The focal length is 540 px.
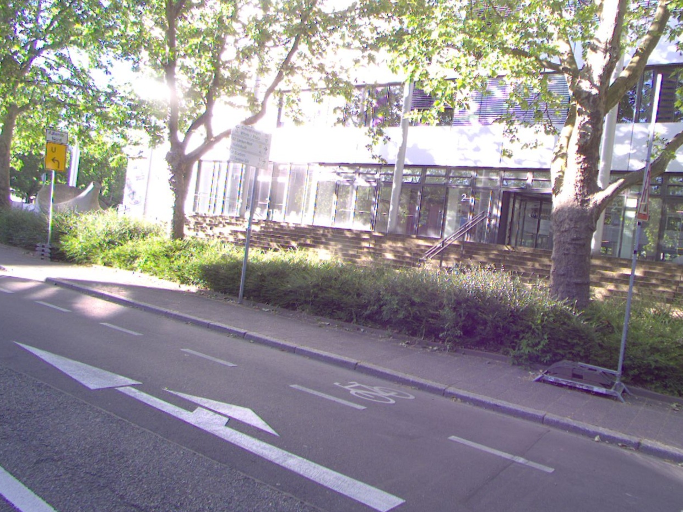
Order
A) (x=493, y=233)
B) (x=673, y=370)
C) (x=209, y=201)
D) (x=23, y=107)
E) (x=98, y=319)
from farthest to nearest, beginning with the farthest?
(x=209, y=201) → (x=23, y=107) → (x=493, y=233) → (x=98, y=319) → (x=673, y=370)

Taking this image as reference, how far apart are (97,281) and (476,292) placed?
8748 millimetres

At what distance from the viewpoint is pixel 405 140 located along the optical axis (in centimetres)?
2031

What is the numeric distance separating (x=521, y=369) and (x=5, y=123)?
20.1 metres

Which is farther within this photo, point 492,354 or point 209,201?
point 209,201

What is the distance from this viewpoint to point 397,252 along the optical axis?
60.2ft

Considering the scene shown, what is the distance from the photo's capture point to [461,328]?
8749mm

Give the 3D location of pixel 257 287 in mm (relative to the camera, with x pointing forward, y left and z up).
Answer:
(11687, 1725, -644)

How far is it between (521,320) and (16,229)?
16.4 m

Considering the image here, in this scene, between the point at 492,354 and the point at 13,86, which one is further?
the point at 13,86

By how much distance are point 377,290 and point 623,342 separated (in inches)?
169

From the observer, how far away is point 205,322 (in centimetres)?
949

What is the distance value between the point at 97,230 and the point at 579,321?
43.0 feet

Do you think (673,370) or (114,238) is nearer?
(673,370)

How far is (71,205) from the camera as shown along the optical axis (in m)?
19.1

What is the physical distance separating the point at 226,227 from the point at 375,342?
53.5 feet

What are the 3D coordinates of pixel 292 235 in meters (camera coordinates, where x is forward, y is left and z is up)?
(21.88, 1.88, 0.76)

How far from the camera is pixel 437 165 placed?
2364 centimetres

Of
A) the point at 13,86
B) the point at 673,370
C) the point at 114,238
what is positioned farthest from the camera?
the point at 13,86

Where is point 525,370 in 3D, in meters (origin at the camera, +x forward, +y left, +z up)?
(7.79, -2.72, -1.63)

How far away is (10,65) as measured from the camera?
17495mm

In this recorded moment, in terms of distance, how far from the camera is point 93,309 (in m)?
9.84

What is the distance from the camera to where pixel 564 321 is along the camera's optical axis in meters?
7.90
